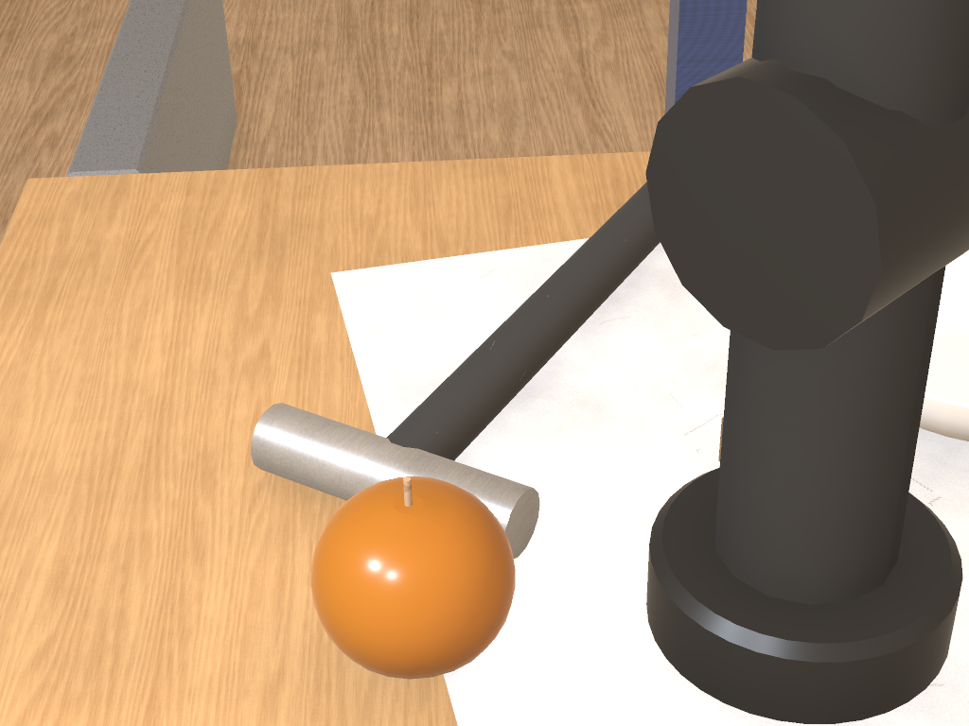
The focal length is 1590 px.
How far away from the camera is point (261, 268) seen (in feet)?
2.431

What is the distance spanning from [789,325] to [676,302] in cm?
28.3

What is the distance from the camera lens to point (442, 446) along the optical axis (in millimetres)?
593

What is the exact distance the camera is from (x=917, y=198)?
1.310 ft

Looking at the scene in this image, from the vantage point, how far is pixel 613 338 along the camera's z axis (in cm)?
68.5

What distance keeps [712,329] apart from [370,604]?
259 mm

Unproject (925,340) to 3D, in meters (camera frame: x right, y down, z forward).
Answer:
(0.126, -0.006, 0.454)

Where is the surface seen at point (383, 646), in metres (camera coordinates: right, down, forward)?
(-0.031, 0.088, 0.490)

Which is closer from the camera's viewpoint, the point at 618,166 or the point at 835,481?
the point at 835,481

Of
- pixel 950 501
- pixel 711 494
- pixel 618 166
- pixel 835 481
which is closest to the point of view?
pixel 835 481

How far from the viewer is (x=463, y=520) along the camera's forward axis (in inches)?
19.62

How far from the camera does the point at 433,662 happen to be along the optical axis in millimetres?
495

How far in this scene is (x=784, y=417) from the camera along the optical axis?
46.0 cm

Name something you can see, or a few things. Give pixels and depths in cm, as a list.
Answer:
- hammer [466,391]: 61.3 cm

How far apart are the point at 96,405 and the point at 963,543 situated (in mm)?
346

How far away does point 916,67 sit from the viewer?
394 mm

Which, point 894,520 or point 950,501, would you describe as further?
point 950,501

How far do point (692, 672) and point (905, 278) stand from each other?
0.162m
